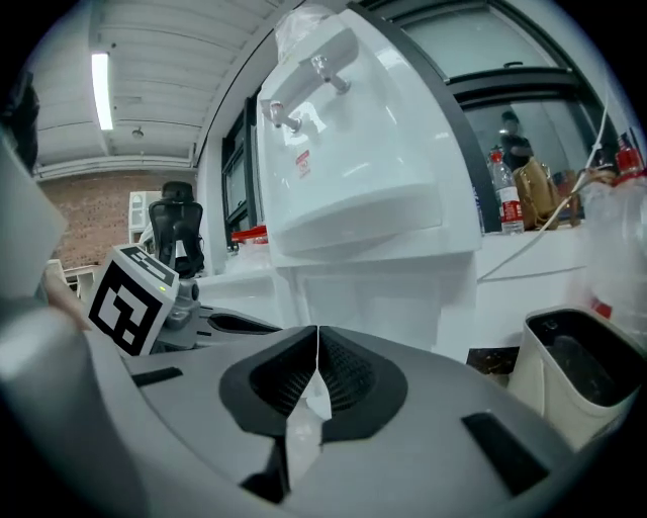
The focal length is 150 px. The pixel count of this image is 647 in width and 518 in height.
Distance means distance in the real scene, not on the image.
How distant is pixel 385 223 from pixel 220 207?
2.562 metres

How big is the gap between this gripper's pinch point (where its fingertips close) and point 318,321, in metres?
0.203

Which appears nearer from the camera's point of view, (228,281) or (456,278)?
(456,278)

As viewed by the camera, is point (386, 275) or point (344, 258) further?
point (386, 275)

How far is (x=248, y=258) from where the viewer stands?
344mm

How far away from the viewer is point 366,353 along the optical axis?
0.218 feet

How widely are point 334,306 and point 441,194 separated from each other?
0.744 ft

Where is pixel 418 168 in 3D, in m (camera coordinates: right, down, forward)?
(0.087, -0.080, 0.116)

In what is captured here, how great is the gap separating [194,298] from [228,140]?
311.5 cm

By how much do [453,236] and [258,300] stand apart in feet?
1.164

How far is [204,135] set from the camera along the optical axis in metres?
1.946

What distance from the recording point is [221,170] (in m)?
2.005

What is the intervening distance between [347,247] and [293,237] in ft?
0.220

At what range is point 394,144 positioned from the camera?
131 mm

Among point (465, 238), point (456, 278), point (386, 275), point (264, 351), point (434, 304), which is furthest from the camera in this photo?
point (386, 275)

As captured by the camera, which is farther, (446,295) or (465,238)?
(446,295)

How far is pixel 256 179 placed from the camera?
58.48 inches

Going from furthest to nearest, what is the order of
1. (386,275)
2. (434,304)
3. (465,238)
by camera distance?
(386,275) → (434,304) → (465,238)

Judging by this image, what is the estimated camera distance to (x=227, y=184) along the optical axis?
79.53 inches

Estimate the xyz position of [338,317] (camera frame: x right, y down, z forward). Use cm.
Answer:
(2.7, 11.0, 26.2)

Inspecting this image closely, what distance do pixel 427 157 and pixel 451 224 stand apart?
62mm

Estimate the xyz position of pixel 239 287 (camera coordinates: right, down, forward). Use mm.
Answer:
(-189, 73, 317)

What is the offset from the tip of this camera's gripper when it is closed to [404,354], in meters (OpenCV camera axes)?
(0.048, -0.004, -0.044)

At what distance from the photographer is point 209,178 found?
191.8 cm

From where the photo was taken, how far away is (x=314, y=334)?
0.096 m

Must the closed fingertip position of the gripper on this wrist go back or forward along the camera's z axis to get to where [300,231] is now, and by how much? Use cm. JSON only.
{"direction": "forward", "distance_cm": 5.9}

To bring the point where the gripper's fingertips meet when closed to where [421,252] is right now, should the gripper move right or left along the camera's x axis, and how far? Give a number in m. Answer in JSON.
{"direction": "right", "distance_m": 0.086}
